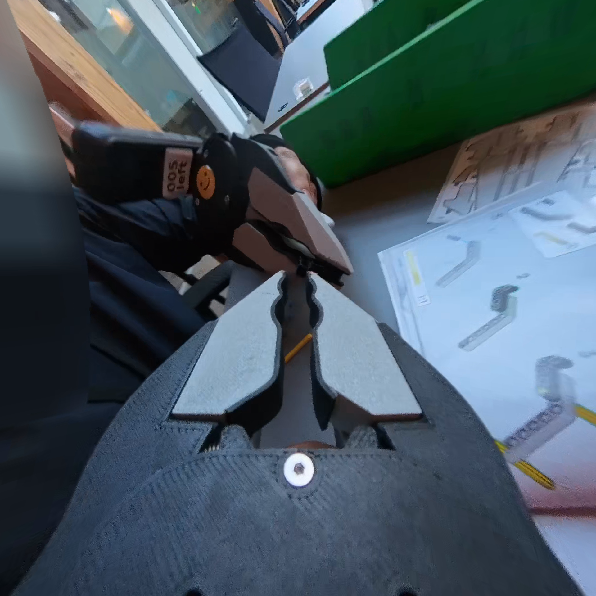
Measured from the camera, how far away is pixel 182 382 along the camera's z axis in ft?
0.235

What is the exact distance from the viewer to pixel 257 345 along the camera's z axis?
0.278ft

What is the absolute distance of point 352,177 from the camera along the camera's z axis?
0.324 meters

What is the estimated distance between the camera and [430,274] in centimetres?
19.8

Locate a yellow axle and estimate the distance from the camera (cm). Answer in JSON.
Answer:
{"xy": [298, 348], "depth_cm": 23.2}

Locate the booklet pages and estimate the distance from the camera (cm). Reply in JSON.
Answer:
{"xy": [483, 322], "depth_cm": 15.2}

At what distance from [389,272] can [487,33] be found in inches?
7.24

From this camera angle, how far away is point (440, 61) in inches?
7.93

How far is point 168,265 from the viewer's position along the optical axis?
0.430 m

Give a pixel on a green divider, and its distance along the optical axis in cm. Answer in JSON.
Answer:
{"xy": [419, 97], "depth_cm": 22.8}

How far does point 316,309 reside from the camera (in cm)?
10.6

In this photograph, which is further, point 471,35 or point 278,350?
point 471,35

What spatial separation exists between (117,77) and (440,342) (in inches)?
191.41

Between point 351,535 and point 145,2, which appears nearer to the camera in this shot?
point 351,535

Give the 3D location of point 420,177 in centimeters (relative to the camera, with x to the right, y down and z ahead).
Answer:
(12.9, -12.7, 26.4)

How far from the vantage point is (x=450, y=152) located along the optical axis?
25.7 centimetres

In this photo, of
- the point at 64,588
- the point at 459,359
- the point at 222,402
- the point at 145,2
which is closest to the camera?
the point at 64,588

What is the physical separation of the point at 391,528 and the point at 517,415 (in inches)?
4.42

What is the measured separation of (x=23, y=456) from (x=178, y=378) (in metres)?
0.255

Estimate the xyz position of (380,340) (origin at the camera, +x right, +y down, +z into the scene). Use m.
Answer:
(0.029, 0.015, 0.087)
